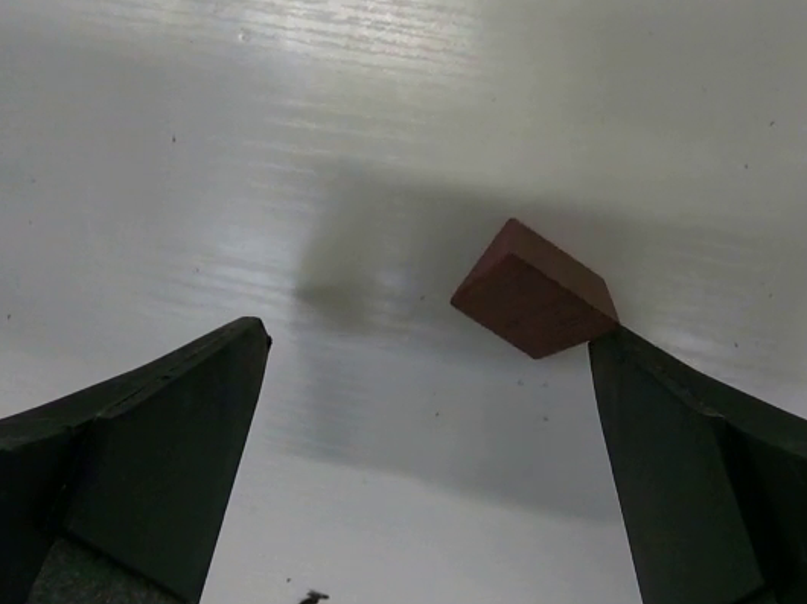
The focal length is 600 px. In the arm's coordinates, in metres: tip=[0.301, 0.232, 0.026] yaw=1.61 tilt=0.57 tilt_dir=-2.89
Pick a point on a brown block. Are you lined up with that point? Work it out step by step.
Brown block: at (529, 291)
Going straight down, the gripper lands at: (434, 313)
Offset right in the picture ~ 0.025 m
Offset up in the picture ~ 0.015 m
Picture right, in the arm's axes = (cos(yaw), sin(yaw)) = (cos(1.61), sin(1.61)) = (-0.039, 0.999)
Picture up, in the arm's axes = (-sin(yaw), cos(yaw)) = (-0.999, -0.039)
Move = offset right * picture right + offset up * picture up = 0.025 * (-0.039, 0.999) + 0.015 * (-0.999, -0.039) = (-0.016, 0.024) m
New position = tip + move = (0.301, 0.232) + (-0.016, 0.024) = (0.285, 0.256) m
Distance to move = sqrt((-0.016)**2 + 0.024**2) = 0.029 m
Lined up (within 0.02 m)? 0.029 >= 0.02, so no
